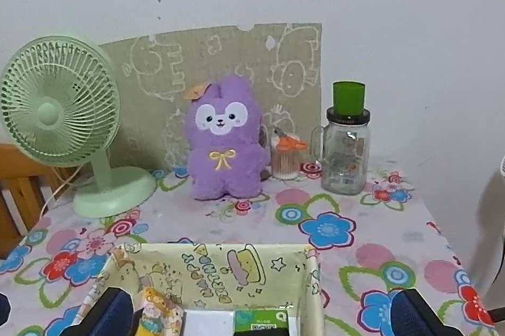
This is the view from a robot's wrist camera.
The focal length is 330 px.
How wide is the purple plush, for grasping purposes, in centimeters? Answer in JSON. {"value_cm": 12}
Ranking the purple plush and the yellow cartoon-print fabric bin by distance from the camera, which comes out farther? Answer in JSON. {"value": "purple plush"}
